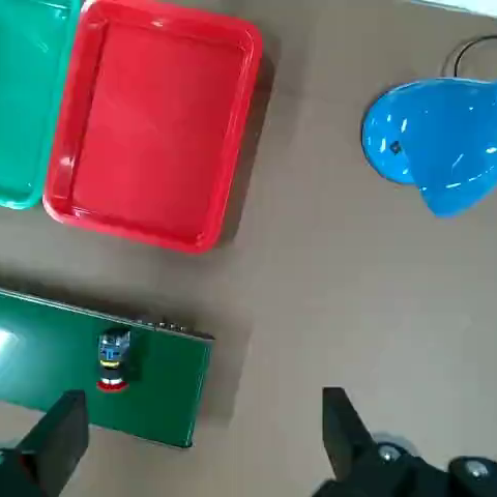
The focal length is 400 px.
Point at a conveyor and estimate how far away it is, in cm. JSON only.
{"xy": [54, 356], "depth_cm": 55.3}
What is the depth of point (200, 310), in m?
0.605
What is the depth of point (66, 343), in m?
0.551
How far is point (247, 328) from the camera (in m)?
0.603
